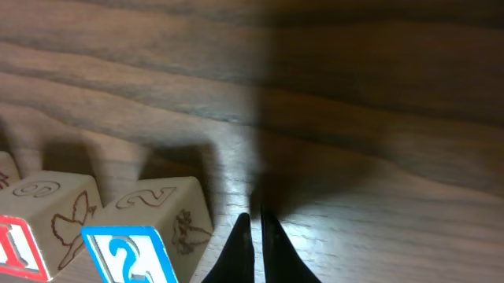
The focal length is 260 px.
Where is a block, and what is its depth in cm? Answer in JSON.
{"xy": [147, 235], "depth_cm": 7.7}
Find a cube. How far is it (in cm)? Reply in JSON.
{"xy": [11, 169], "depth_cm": 11.9}
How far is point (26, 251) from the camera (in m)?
0.091
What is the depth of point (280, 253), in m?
0.064
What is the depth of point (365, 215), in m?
0.091
